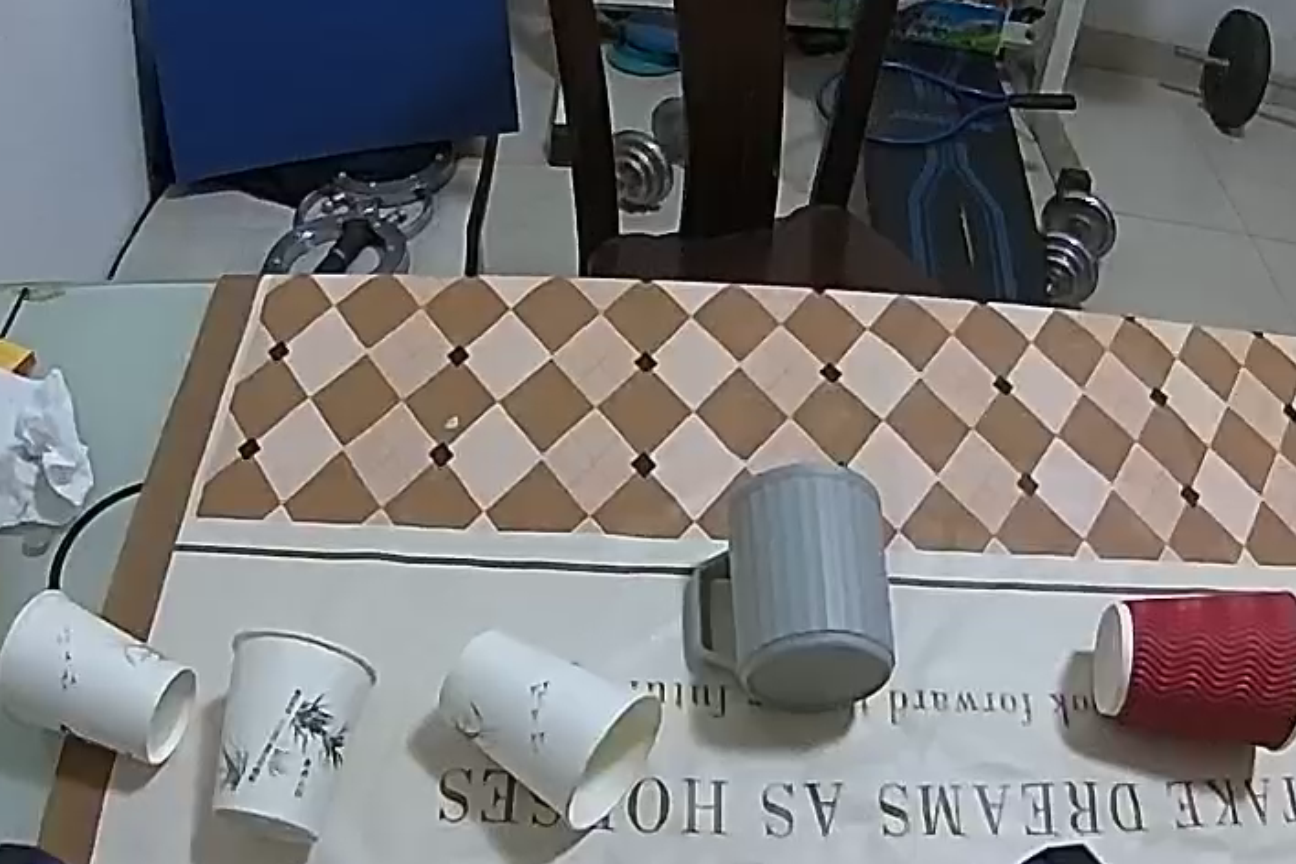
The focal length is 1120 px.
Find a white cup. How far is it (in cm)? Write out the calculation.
Location: (299, 691)
Edge pixels: (250, 824), (312, 637)
Size in pixels = √((312 - 250)² + (824 - 637)²) = 197 px
Physical size ≈ 9.3 cm
Depth = focal length × physical size / size in pixels = 1120 × 9.3 / 197 = 52.9 cm
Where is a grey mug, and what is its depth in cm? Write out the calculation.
Location: (797, 608)
Edge pixels: (792, 464), (792, 709)
Size in pixels = 709 - 464 = 245 px
Physical size ≈ 12.3 cm
Depth = focal length × physical size / size in pixels = 1120 × 12.3 / 245 = 56.2 cm
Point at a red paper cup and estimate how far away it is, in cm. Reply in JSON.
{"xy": [1183, 667], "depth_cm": 50.2}
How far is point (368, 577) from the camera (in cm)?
62.3
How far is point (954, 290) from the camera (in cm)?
165.3
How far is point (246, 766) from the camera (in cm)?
49.6
